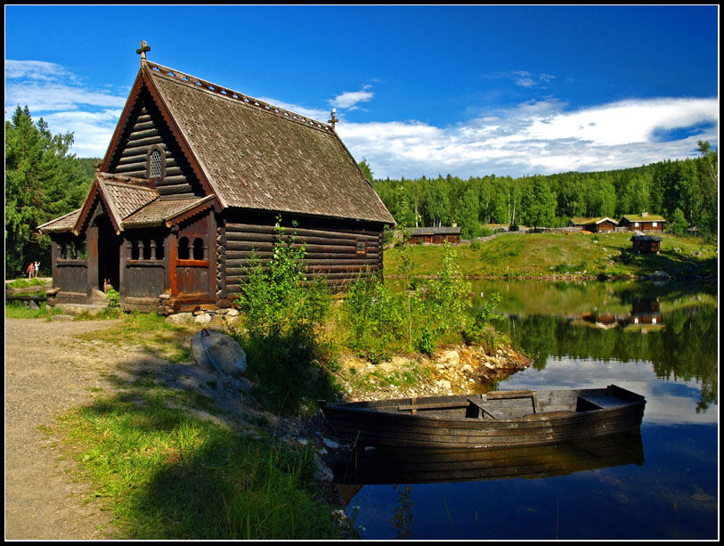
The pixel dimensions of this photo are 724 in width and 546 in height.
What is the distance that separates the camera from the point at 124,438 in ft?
24.3

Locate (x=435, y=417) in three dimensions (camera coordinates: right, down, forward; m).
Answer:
(1.59, 3.11, 11.11)

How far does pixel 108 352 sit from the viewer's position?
477 inches

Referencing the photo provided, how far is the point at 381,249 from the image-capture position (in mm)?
27141

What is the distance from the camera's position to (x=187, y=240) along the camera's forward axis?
739 inches

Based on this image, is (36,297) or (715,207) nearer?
(36,297)

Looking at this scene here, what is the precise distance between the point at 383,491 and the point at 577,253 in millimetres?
69273

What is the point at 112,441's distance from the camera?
734cm

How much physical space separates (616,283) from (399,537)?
5640 centimetres

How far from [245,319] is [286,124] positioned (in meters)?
13.3

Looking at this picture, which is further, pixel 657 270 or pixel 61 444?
pixel 657 270

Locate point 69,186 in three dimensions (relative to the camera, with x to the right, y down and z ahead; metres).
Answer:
(-27.63, -8.17, 48.78)

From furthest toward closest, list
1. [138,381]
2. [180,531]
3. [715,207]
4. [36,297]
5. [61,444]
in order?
1. [715,207]
2. [36,297]
3. [138,381]
4. [61,444]
5. [180,531]

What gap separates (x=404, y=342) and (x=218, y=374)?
704 cm

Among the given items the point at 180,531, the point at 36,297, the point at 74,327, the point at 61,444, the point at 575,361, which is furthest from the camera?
the point at 36,297

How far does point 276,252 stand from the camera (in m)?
16.4

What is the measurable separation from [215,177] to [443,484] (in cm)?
1264

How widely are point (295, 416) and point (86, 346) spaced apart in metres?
5.42

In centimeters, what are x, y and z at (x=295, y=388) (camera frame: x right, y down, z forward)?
(-157, 272, 1210)

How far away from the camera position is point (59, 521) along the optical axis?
5492 mm

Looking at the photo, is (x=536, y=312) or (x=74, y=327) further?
(x=536, y=312)

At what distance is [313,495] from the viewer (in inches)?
287

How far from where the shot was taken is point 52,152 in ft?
155
